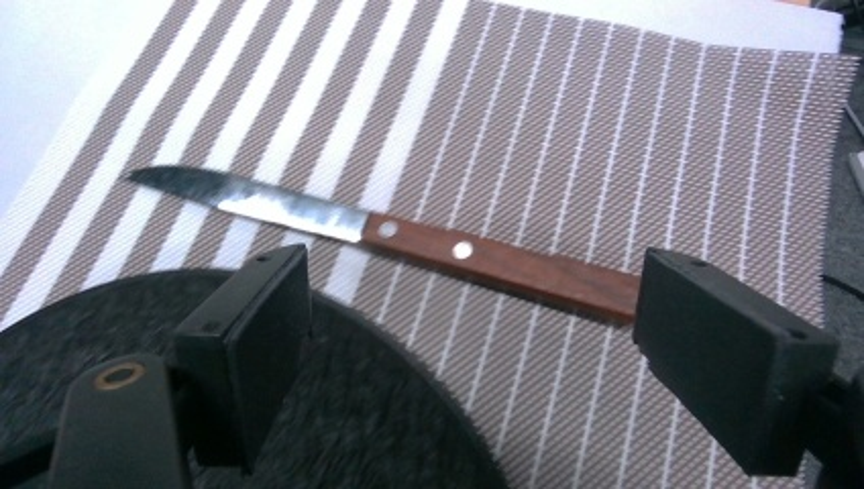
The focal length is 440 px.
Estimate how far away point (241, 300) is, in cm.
7.4
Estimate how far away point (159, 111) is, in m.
0.190
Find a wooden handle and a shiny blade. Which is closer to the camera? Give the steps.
Wooden handle: pixel (589, 290), depth ≈ 14.5 cm
Shiny blade: pixel (259, 200), depth ≈ 17.3 cm
Depths: 14.5 < 17.3
Closer: wooden handle
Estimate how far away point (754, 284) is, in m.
0.153
